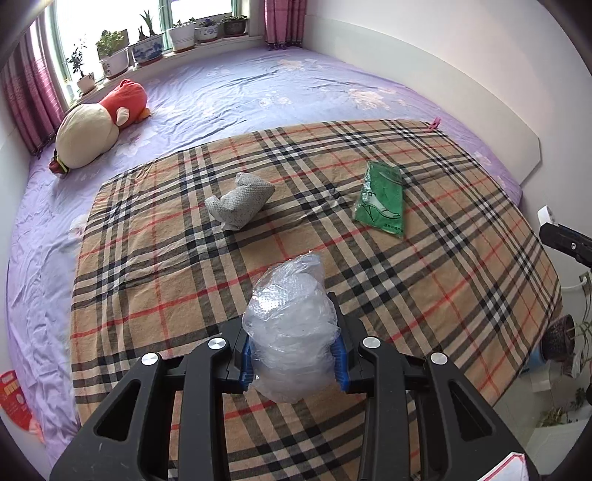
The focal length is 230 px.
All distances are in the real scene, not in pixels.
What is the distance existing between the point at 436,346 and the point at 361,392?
0.343ft

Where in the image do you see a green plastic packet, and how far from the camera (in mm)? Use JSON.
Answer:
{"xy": [381, 200], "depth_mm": 194}

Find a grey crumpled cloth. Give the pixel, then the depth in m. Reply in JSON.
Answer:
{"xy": [241, 202], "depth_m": 0.166}

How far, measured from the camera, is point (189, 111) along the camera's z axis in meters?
0.77

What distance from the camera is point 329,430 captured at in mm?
102

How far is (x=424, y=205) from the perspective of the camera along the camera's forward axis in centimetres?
20.5

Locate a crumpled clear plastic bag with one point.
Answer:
(291, 329)

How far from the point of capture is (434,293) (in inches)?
6.02

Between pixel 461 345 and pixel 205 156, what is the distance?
0.32 meters

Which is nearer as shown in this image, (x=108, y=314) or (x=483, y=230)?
(x=108, y=314)

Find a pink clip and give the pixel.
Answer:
(434, 123)

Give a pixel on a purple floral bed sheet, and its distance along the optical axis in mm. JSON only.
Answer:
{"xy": [259, 89], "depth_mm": 882}

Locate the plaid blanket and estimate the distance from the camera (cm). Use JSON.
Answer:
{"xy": [185, 281], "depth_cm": 15.5}

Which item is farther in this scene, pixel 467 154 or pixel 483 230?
pixel 467 154

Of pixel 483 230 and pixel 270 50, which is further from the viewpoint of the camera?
pixel 270 50

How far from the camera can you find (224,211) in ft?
0.54

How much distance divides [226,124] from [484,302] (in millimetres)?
845

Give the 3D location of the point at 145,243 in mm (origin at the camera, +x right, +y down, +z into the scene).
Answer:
(-133, 0, 172)

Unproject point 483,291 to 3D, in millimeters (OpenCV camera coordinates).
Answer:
(173, 44, 152)

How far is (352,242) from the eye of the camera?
17.8 centimetres

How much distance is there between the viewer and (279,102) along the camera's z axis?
2.650 feet

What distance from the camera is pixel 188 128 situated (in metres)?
0.70

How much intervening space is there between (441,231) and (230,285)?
0.642 ft
